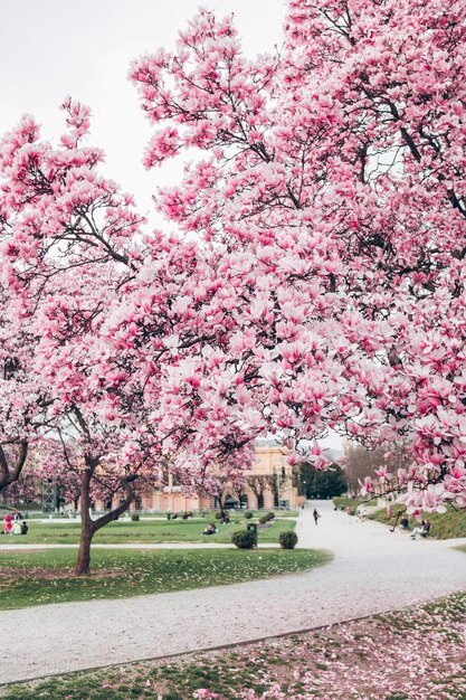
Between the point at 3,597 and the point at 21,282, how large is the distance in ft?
38.5

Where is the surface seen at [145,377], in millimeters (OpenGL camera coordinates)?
(-834, -262, -6148)

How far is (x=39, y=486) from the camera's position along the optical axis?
28.6 metres

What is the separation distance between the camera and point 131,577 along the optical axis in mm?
20047

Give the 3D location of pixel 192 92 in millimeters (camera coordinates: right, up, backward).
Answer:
(-500, 3202, -7992)

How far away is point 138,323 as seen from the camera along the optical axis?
5926mm

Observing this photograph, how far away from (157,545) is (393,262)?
31.1m

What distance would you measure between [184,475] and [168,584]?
6.35 metres

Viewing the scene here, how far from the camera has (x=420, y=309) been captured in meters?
7.05

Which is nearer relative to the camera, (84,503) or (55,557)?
(84,503)

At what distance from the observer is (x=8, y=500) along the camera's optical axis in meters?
28.8

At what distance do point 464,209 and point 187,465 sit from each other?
18.0ft

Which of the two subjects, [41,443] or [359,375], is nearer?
[359,375]

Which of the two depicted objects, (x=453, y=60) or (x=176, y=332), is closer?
(x=176, y=332)

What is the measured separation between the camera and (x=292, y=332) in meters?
5.21

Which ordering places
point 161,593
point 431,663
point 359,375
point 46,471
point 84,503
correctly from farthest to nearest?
1. point 46,471
2. point 84,503
3. point 161,593
4. point 431,663
5. point 359,375

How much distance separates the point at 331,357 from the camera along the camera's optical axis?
536cm

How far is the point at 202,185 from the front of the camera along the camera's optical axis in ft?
26.2

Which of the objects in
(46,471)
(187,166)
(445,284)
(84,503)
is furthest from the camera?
(46,471)

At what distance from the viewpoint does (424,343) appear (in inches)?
207

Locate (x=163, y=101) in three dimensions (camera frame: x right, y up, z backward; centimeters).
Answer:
(-89, 319, -824)

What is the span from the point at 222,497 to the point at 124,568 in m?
50.5

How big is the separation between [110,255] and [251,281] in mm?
2105
